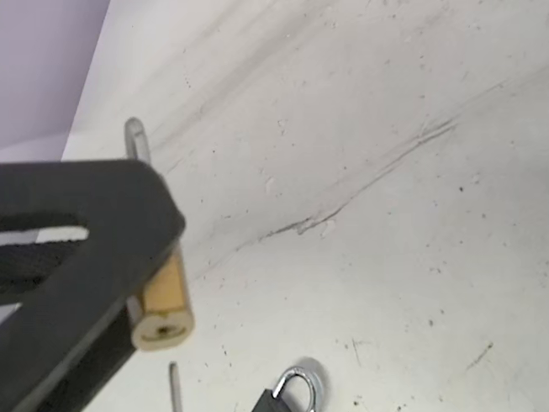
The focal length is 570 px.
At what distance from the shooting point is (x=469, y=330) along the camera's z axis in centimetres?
23.6

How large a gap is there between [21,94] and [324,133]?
42.8 cm

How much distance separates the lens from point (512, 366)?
222mm

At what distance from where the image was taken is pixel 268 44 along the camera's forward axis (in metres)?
0.381

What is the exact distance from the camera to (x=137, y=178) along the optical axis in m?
0.094

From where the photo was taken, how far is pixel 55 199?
8.8 cm

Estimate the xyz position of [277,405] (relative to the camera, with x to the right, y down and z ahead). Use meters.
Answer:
(-0.001, 0.088, 0.278)

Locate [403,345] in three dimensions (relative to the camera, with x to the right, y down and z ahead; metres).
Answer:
(0.051, 0.054, 0.253)

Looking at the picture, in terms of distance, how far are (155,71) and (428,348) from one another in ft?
1.114

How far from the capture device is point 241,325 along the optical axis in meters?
0.323

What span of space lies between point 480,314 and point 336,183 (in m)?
0.098

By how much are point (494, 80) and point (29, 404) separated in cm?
23.4

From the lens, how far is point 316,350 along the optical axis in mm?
283

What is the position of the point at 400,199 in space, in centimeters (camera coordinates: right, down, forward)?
(5.5, -0.4, 27.4)

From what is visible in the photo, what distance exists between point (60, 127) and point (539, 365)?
55.8 centimetres

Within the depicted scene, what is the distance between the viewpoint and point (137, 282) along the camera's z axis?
0.288 ft

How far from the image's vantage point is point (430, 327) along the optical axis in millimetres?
247
